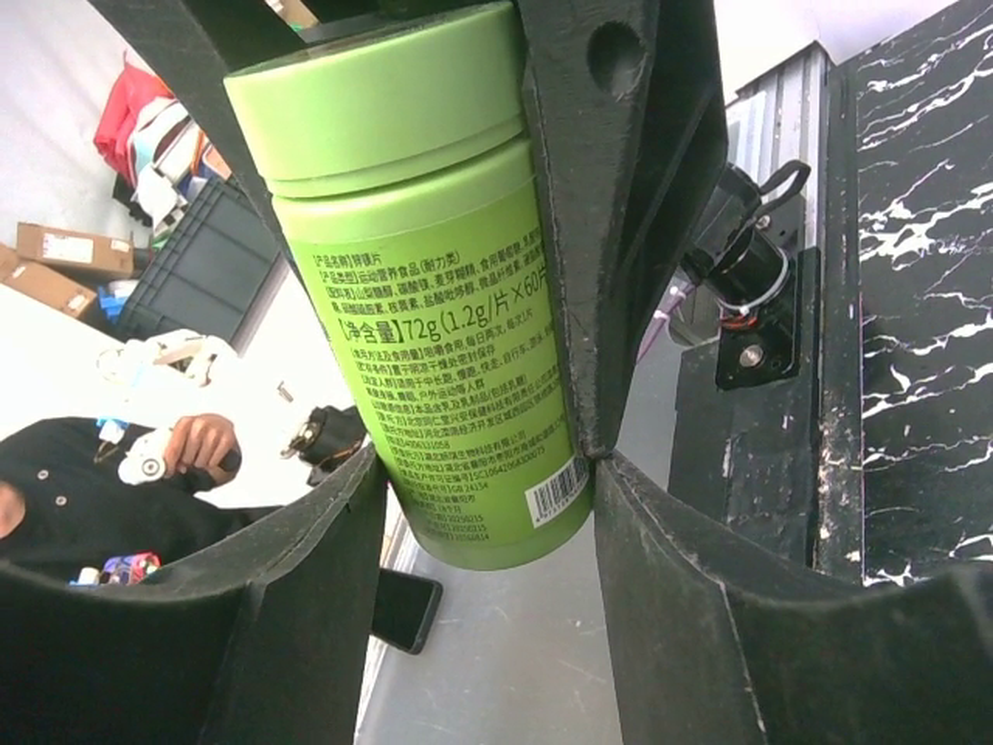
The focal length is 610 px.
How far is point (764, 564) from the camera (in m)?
0.078
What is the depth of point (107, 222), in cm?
225.1
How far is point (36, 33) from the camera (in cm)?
227.0
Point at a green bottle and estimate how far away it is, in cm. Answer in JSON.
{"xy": [388, 140], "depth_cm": 8.8}
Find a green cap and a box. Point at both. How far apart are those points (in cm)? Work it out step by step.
Green cap: pixel (391, 104), depth ≈ 8.5 cm
Box: pixel (101, 256), depth ≈ 206.9 cm
Offset across the image ≈ 139.8 cm
Depth offset = 206.9 − 8.5 = 198.4 cm
Total distance = √(offset across the image² + depth offset²) = √(139.8² + 198.4²) = 242.7 cm
